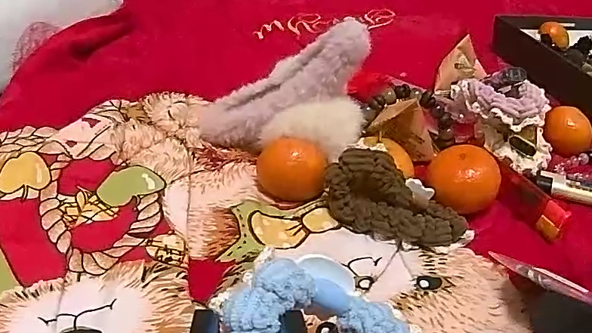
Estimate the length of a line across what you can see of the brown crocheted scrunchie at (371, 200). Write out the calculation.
Real span ≈ 6.4 cm
Edges: (333, 163), (431, 246)
Span in pixels = √((431 − 333)² + (246 − 163)²) = 128 px
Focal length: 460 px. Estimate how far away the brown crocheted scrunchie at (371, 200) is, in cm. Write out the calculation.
Depth = focal length × real span / span in pixels = 460 × 6.4 / 128 = 23.0 cm
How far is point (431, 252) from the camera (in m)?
0.216
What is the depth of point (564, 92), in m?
0.315
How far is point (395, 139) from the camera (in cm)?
25.9
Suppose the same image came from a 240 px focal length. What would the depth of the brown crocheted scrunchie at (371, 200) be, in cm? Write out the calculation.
Depth = focal length × real span / span in pixels = 240 × 6.4 / 128 = 12.0 cm
